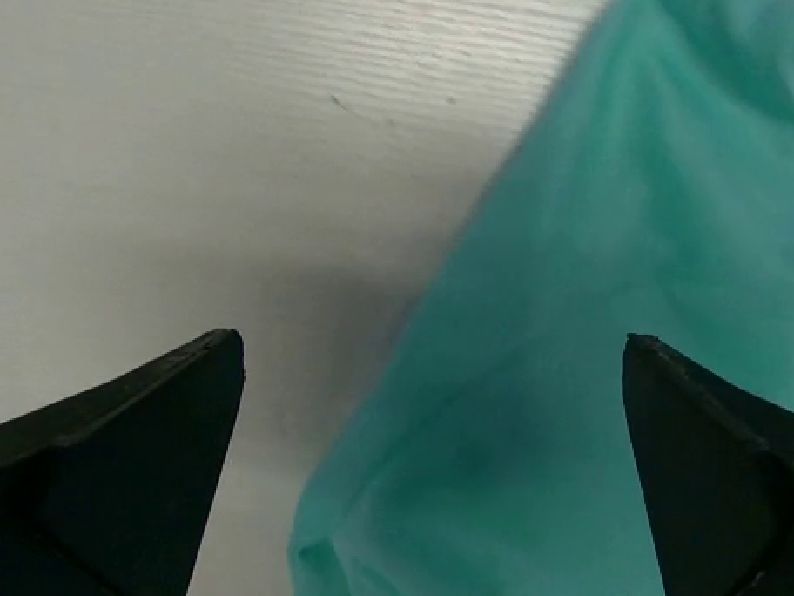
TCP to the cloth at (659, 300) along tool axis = 5 centimetres.
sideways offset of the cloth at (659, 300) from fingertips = Right: 7 centimetres.
